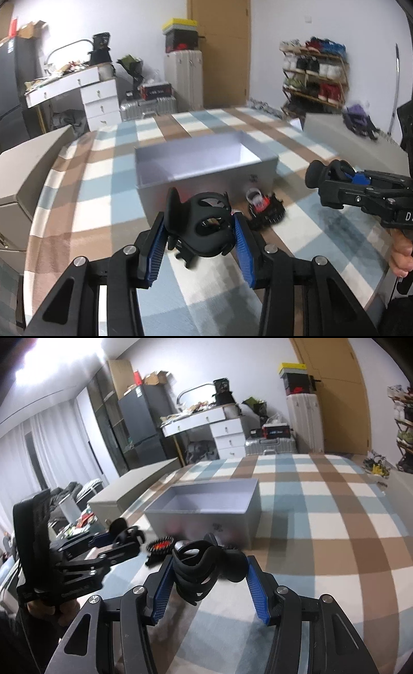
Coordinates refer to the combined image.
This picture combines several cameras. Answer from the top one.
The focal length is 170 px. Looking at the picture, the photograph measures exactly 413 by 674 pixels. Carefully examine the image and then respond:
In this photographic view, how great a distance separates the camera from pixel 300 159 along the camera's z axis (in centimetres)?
34.5

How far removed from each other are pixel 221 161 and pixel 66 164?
1.195ft

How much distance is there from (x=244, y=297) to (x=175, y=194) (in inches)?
4.75

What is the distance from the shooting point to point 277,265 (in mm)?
64

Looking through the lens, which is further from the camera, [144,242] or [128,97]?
[128,97]

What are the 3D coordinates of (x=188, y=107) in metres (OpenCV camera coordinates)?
(-0.170, -0.592, 1.624)

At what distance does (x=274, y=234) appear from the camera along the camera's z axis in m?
0.192

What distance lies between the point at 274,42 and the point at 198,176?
2253 mm

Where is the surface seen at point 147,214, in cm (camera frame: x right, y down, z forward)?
(-6.7, 5.2, 18.5)

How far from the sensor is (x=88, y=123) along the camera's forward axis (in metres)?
1.443

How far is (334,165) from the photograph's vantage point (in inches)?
5.20

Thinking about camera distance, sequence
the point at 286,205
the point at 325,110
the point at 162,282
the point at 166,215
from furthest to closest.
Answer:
the point at 325,110 > the point at 286,205 > the point at 162,282 > the point at 166,215

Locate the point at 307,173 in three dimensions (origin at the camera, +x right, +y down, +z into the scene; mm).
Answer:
(104, 4, 159)

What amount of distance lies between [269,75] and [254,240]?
2.326 metres

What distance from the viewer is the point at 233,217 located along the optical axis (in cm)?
10.6

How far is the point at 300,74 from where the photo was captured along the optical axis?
1.293 m

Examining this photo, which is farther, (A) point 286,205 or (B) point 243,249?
(A) point 286,205

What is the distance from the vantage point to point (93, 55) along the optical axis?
1063 millimetres

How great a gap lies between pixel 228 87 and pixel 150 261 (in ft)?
8.031

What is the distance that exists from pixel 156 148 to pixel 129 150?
158 mm

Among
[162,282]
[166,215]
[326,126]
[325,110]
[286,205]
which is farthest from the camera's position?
[325,110]

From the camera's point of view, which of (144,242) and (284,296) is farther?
(144,242)

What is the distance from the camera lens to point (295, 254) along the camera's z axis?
0.165 m
